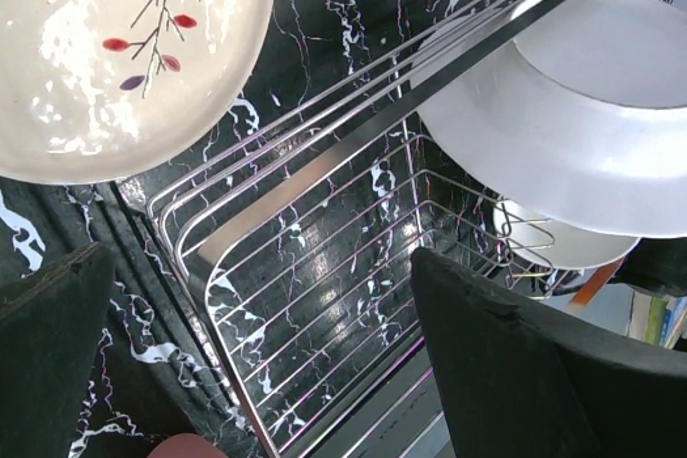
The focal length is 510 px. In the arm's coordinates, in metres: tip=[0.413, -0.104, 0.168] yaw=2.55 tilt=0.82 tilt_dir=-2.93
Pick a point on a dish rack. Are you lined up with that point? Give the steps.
Dish rack: pixel (289, 236)
Going straight down, the gripper lands at: (98, 155)
Offset right in the picture: about 0.138 m
Offset up in the picture: about -0.082 m
Picture right, in the arm's axes = (cos(yaw), sin(yaw)) = (cos(2.55), sin(2.55)) = (-0.830, 0.558)
Picture up, in the arm's axes = (-sin(yaw), cos(yaw)) = (-0.558, -0.830)
Move = offset right * picture right + offset up * picture up = 0.138 * (-0.830, 0.558) + (-0.082) * (-0.558, -0.830) = (-0.069, 0.145) m
Goal = tip + move = (0.413, -0.104) + (-0.069, 0.145) = (0.344, 0.041) m
Distance to move = sqrt((-0.069)^2 + 0.145^2) = 0.161 m
Lined up (within 0.02 m)? 0.161 >= 0.02, so no
